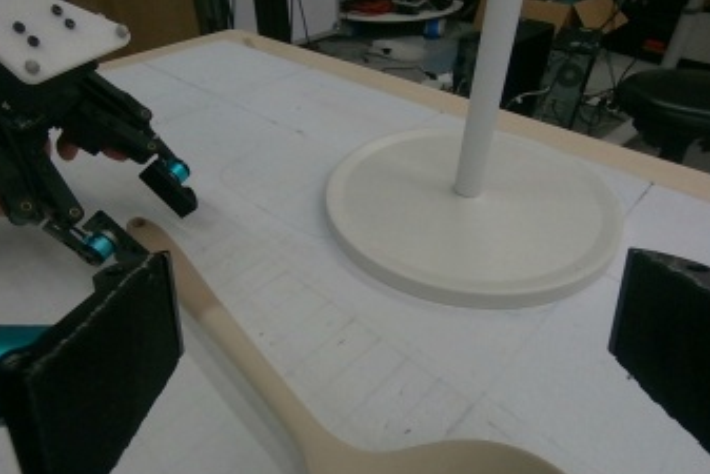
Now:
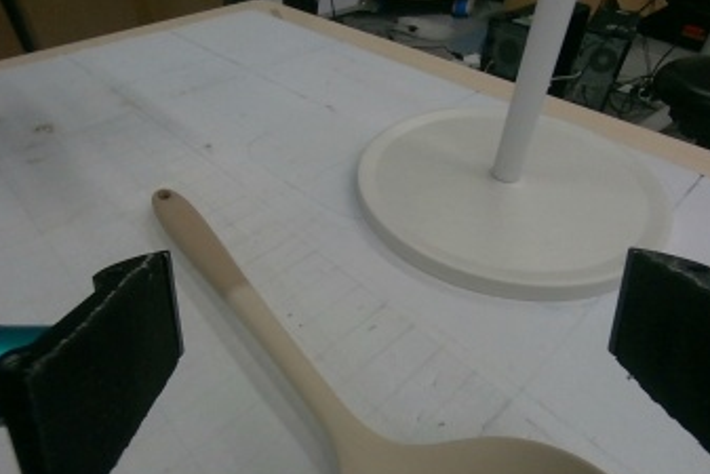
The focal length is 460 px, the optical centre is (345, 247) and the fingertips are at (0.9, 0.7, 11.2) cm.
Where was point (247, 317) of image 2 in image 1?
[220, 338]
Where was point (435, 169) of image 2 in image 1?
[400, 187]
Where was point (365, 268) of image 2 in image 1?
[334, 285]
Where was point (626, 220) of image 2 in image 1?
[580, 228]
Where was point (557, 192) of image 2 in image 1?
[515, 205]
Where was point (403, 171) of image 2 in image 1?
[369, 191]
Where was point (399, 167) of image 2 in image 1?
[365, 187]
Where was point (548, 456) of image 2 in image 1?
[509, 456]
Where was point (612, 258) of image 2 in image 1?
[568, 264]
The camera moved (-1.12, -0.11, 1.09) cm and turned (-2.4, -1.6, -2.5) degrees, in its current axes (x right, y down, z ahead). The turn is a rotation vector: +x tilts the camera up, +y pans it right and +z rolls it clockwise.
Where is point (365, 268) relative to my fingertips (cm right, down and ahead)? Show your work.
In image 1: (334, 285)
Lens distortion: small
Corrected for the turn = (334, 285) rotated by (2.4, 1.6, 2.5) degrees = (346, 265)
Disparity in x = 346 - 365 = -19 px
Pixels from centre = 346 - 345 = 1 px
Depth = (focal length × move right - pixels from centre × move ahead) / disparity = (460 × (-1.12) - 1 × 1.09) / (-19) = (-515.2 - 1.09) / (-19) = -516.29 / (-19) = 27.2 cm
Right of the camera = (x - centre x) × depth / focal length = (365 - 345) × 27.2 / 460 = 1.2 cm
Down from the camera = (y - centre y) × depth / focal length = (268 - 247) × 27.2 / 460 = 1.2 cm
From the fingertips = (right, down, depth) - fingertips = (1.2, 1.2, 27.2) - (0.9, 0.7, 11.2) = (0.3, 0.5, 16.0) cm
Between the fingers? no
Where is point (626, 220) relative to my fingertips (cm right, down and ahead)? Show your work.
In image 1: (580, 228)
Lens distortion: small
Corrected for the turn = (580, 228) rotated by (2.4, 1.6, 2.5) degrees = (598, 219)
Disparity in x = 598 - 626 = -28 px
Pixels from centre = 598 - 345 = 253 px
Depth = (focal length × move right - pixels from centre × move ahead) / disparity = (460 × (-1.12) - 253 × 1.09) / (-28) = (-515.2 - 275.77) / (-28) = -790.97 / (-28) = 28.2 cm
Right of the camera ≈ 17.4 cm
Down from the camera ≈ -1.7 cm
From the fingertips = (right, down, depth) - fingertips = (17.4, -1.7, 28.2) - (0.9, 0.7, 11.2) = (16.5, -2.4, 17.0) cm
Between the fingers? no
